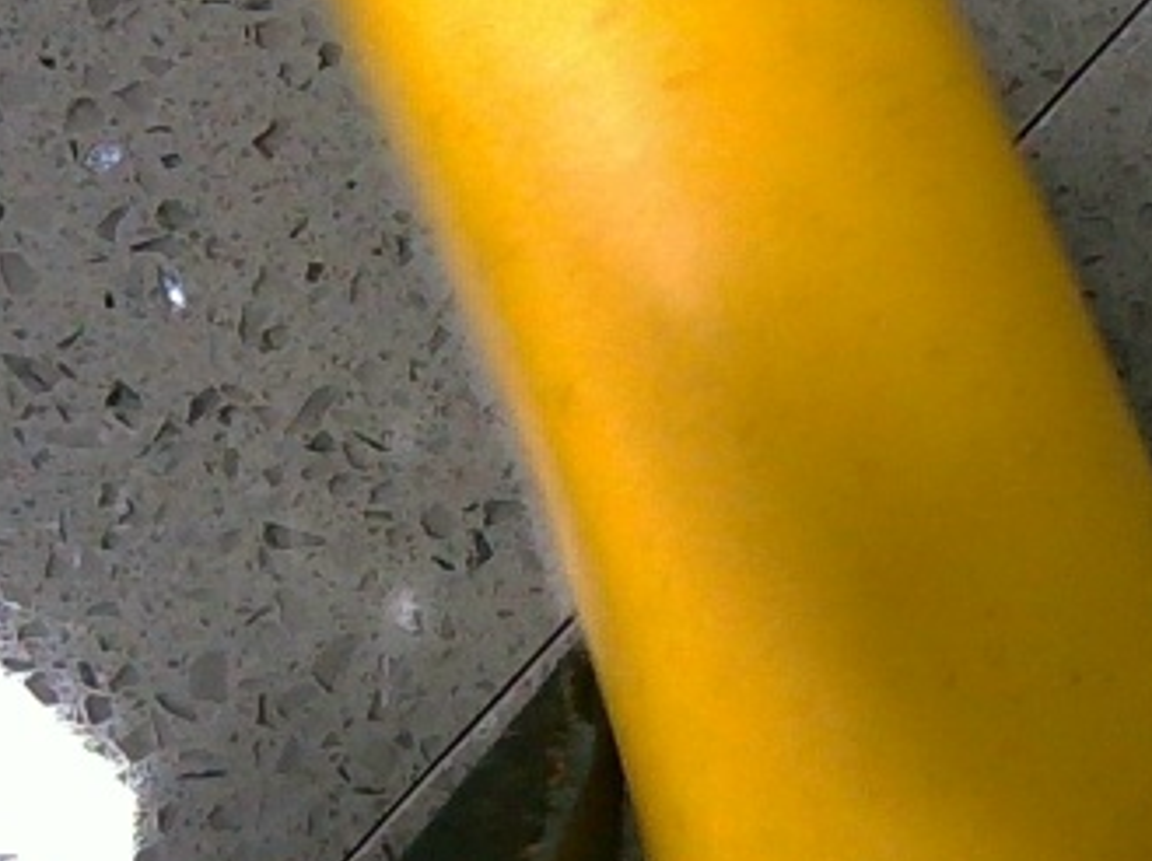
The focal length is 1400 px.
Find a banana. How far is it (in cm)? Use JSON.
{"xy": [782, 495], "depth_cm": 7.5}
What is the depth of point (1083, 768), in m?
0.077
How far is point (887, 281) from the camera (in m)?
0.077
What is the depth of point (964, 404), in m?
0.078
